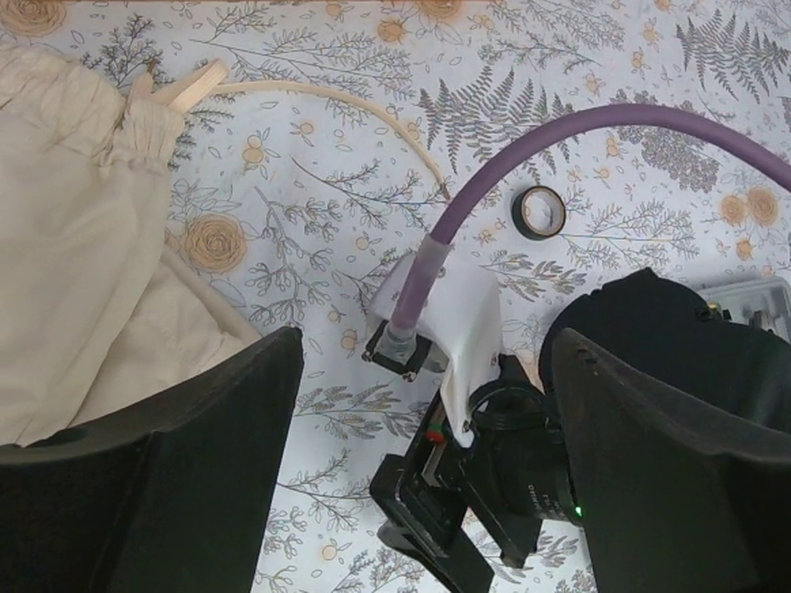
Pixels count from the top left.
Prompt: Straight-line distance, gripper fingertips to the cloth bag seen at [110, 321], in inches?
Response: 8.7 inches

